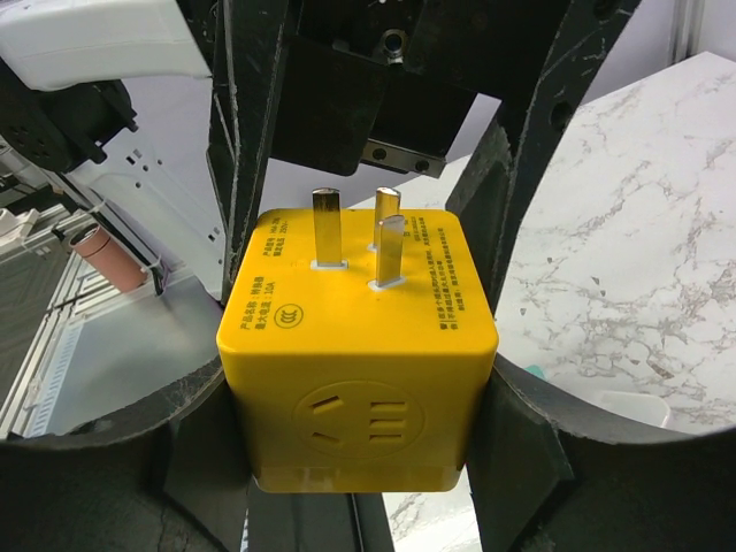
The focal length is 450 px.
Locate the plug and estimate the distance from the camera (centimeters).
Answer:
(359, 345), 9.1 centimeters

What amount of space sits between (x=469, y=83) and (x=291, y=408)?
0.414ft

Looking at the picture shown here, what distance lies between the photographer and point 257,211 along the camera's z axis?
130 mm

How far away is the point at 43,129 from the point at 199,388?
367mm

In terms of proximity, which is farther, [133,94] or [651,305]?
[133,94]

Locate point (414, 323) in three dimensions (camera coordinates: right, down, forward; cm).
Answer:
(1.0, 1.0, 9.6)

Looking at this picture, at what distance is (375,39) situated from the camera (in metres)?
0.156

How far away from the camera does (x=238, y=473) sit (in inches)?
4.25

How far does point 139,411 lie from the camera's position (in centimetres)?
8.2

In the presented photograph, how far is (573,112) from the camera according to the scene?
0.145 m

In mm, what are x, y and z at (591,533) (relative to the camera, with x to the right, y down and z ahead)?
(31, 35, 61)

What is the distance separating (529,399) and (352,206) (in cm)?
79.1

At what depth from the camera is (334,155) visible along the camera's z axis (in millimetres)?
181

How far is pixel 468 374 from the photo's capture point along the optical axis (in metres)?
0.095

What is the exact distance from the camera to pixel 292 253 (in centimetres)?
11.5

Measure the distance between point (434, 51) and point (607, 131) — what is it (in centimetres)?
66.0

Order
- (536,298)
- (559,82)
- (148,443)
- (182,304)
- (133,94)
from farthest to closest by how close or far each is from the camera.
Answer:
(182,304)
(133,94)
(536,298)
(559,82)
(148,443)

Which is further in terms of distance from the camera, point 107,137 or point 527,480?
point 107,137
